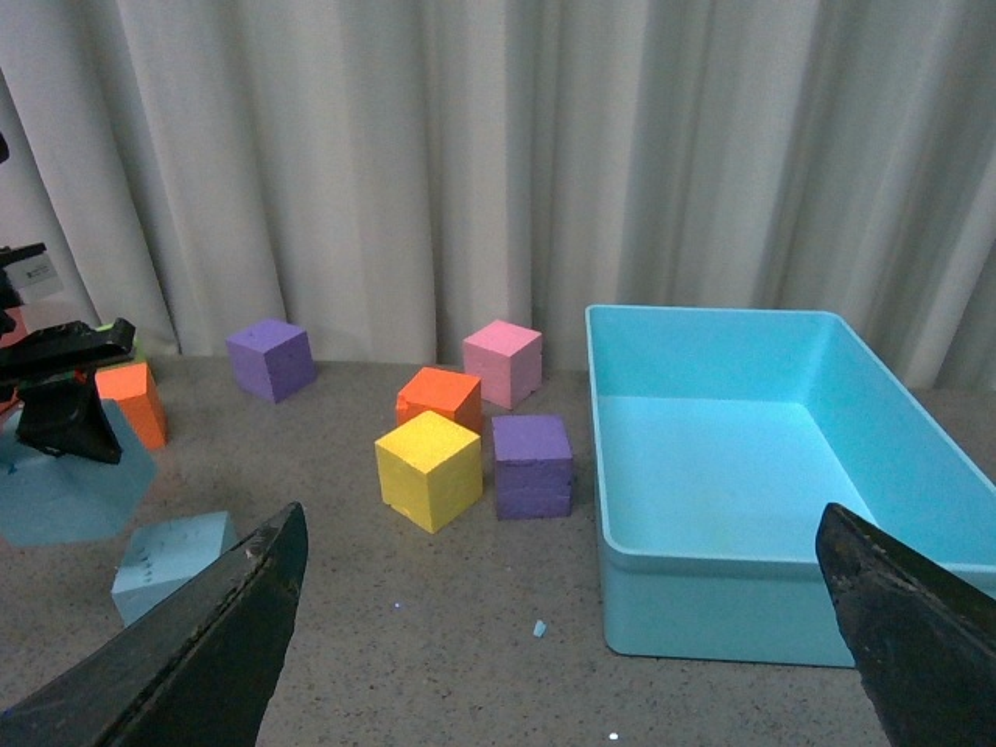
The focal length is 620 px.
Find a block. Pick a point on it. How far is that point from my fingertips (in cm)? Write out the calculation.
Where the fingertips would meet: pixel (547, 520), depth ≈ 10.0 cm
Block: pixel (430, 473), depth ≈ 45.3 cm
Ahead = object depth - fingertip depth = 45.3 - 10.0 = 35.3 cm
Right of the fingertips ≈ -5.8 cm
Down from the fingertips ≈ 4.5 cm
Straight-line distance = √(ahead² + right² + down²) = √(35.3² + (-5.8)² + 4.5²) = 36.1 cm
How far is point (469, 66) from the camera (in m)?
0.570
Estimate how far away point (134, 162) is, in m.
0.642
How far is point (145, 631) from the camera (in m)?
0.071
